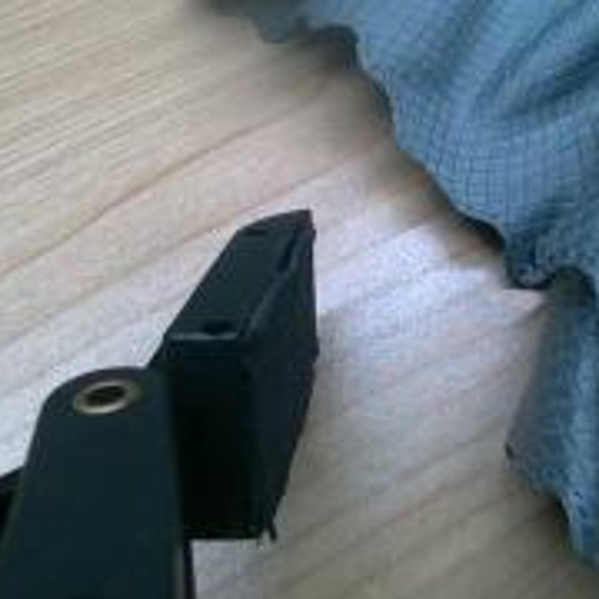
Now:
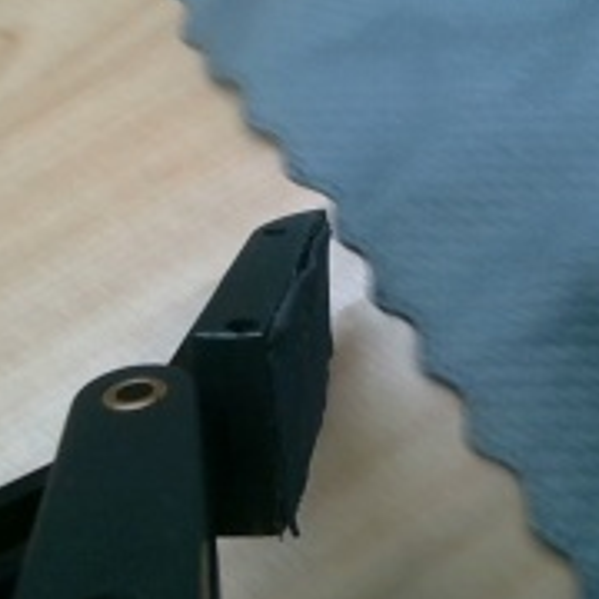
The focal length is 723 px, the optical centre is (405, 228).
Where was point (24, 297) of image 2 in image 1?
out of view
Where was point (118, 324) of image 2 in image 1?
out of view
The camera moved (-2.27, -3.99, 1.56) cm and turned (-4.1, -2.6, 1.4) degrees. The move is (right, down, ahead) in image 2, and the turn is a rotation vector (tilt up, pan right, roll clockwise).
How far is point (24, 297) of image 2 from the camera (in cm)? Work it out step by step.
Same point in image 1: out of view, so can't triangulate
Depth by eye ≈ 11.8 cm
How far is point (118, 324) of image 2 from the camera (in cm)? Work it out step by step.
Same point in image 1: out of view, so can't triangulate
Depth by eye ≈ 11.5 cm
